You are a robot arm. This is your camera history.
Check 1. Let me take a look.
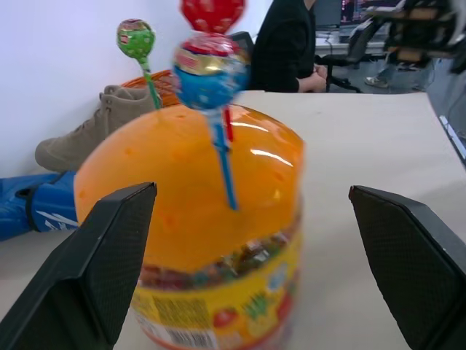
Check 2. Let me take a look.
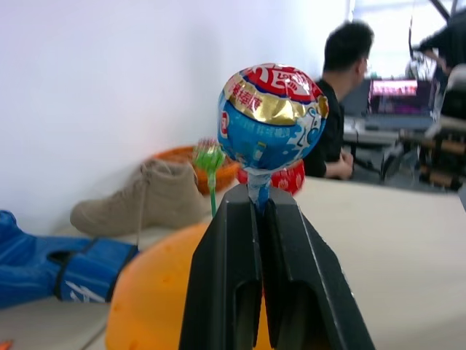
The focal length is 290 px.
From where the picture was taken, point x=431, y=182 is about 11.8in away.
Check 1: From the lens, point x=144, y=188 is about 3.7in away.
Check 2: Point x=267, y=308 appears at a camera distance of 2.7in.
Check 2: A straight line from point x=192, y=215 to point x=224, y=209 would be 19.8in long.
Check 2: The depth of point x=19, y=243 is 17.5in.
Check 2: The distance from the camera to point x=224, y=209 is 3.0in.
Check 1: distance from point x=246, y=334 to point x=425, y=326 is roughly 5.4in
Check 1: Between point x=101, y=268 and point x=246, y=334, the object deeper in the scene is point x=246, y=334.
